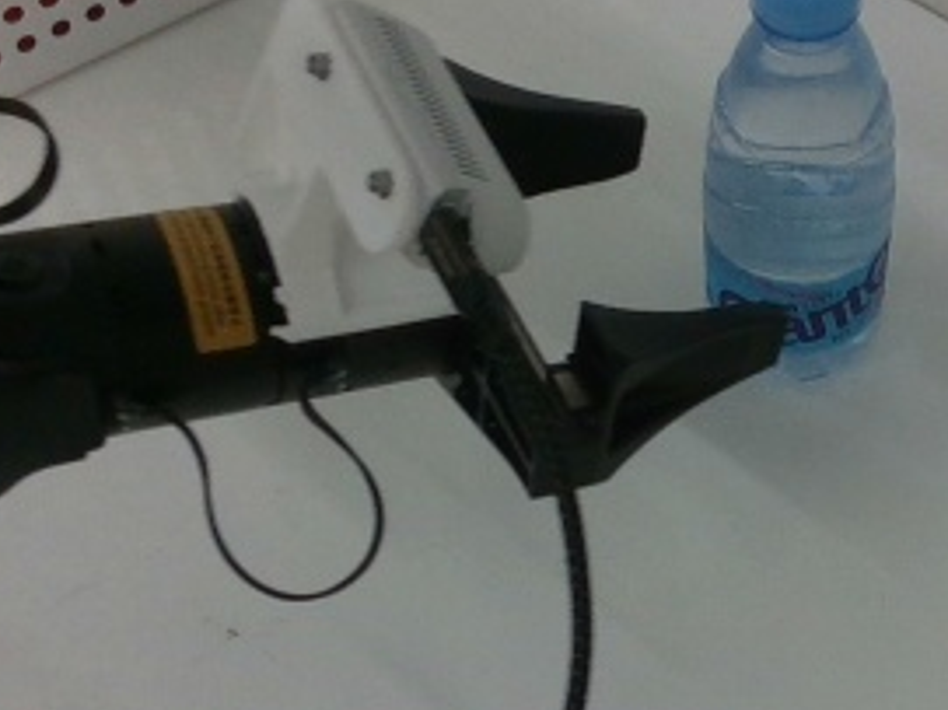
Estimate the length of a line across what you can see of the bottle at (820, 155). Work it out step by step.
True size ≈ 6.0 cm
Edges: (708, 155), (893, 155)
Apparent size = 893 − 708 = 185 px
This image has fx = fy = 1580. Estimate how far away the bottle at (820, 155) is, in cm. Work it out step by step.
Distance = focal length × true size / apparent size = 1580 × 6.0 / 185 = 51.2 cm
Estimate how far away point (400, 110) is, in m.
0.364
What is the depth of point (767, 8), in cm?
47.2
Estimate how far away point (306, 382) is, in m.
0.408
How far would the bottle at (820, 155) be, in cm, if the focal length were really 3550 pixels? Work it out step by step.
Distance = focal length × true size / apparent size = 3550 × 6.0 / 185 = 115.1 cm
